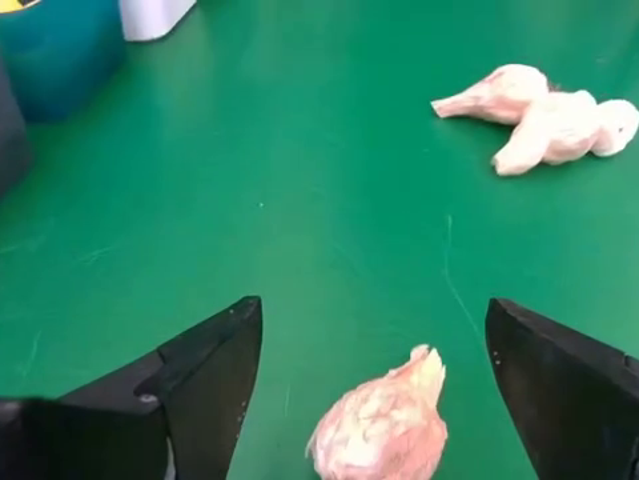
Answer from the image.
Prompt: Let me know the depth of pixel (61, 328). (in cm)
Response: 18.3

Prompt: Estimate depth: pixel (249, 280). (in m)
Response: 0.203

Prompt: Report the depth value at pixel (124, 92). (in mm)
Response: 312

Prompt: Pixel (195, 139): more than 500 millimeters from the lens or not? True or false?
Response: false

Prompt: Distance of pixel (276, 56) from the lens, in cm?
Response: 35.7

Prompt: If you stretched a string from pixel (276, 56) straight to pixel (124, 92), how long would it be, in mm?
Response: 122

